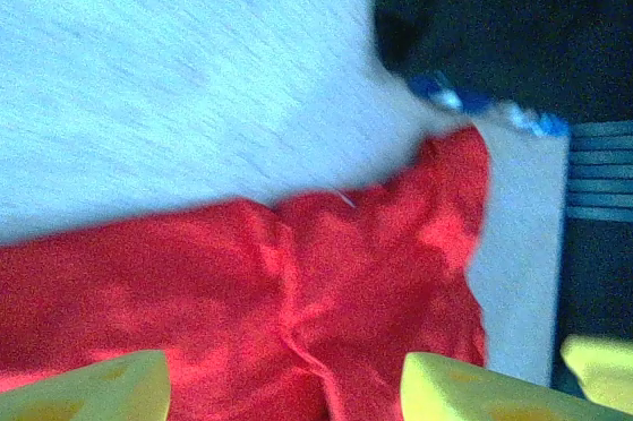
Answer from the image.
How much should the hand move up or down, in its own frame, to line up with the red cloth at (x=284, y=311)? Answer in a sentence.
For the arm to point straight at the red cloth at (x=284, y=311), its up/down shift in gripper coordinates is 102 mm down.
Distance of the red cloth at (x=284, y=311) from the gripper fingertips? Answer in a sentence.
The gap from the gripper tips to the red cloth at (x=284, y=311) is around 176 mm.
